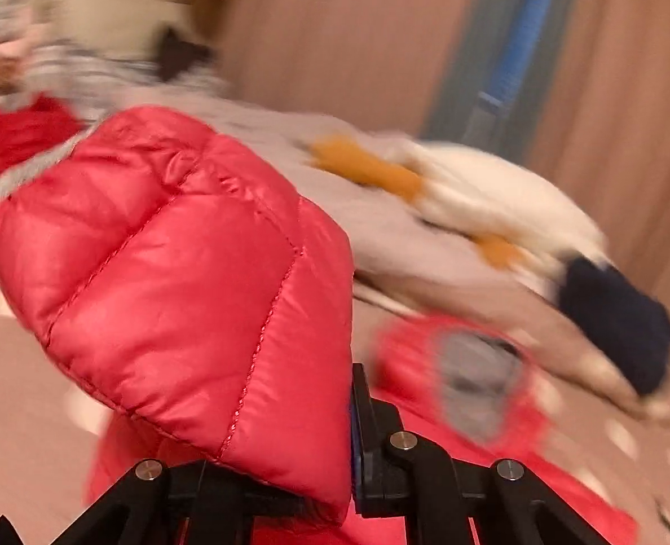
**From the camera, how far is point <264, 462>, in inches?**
It's roughly 2.3 inches from the lens.

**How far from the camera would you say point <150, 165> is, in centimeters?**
Depth: 7.4 centimeters.

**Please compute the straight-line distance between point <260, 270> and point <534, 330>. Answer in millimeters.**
I'd say 466 millimeters.

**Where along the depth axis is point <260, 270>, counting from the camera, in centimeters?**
Maybe 8.4 centimeters.

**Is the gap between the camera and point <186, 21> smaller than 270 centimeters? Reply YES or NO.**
YES

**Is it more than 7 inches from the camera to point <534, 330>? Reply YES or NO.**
YES

